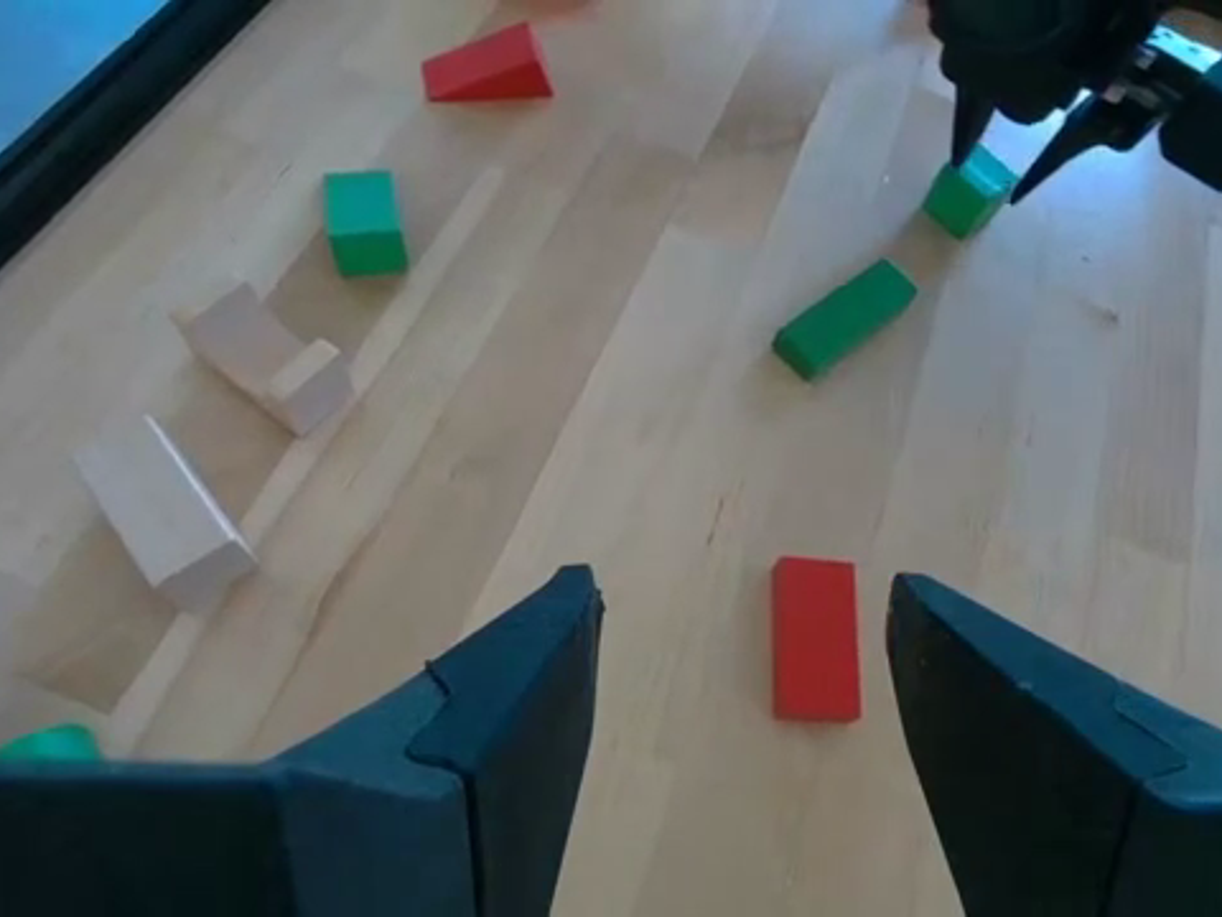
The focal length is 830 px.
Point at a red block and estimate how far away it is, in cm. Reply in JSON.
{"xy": [813, 584], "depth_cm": 32.9}
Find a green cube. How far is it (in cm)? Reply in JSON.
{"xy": [362, 202], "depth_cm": 36.9}
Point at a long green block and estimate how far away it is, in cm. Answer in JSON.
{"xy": [826, 332], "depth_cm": 38.5}
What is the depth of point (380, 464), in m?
0.332
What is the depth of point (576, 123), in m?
0.437
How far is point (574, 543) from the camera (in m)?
0.331
